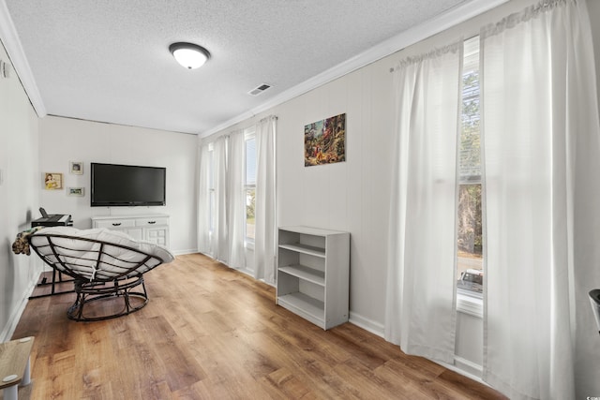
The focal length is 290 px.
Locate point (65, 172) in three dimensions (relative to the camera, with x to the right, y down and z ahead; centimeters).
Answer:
(-386, -45, 479)

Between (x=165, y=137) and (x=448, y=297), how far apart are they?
219 inches

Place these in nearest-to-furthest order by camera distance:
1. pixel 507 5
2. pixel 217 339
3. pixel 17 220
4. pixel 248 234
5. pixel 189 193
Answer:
pixel 507 5 < pixel 217 339 < pixel 17 220 < pixel 248 234 < pixel 189 193

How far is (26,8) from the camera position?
2.04 metres

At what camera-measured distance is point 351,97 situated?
2.85 meters

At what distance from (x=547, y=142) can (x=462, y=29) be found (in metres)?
1.00

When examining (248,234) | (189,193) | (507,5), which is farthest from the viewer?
(189,193)

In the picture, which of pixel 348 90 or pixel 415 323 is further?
pixel 348 90

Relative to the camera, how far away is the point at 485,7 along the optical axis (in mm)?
1883

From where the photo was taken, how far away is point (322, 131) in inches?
125

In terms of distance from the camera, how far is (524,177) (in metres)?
1.68

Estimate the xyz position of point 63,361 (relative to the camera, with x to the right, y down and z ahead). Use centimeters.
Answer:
(-171, 117, 211)

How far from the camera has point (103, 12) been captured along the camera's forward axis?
2072 mm

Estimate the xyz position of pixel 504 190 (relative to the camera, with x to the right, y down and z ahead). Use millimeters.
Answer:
(1216, -56, 1729)

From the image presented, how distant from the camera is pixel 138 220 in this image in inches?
198

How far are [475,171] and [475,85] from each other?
590mm

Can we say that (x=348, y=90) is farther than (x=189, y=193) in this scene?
No

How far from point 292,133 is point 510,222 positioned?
2503mm

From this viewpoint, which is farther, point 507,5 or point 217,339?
point 217,339

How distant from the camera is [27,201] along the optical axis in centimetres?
351

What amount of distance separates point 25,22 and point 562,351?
4.07 m

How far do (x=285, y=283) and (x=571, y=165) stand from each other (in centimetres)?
266

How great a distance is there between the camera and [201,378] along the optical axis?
75.9 inches
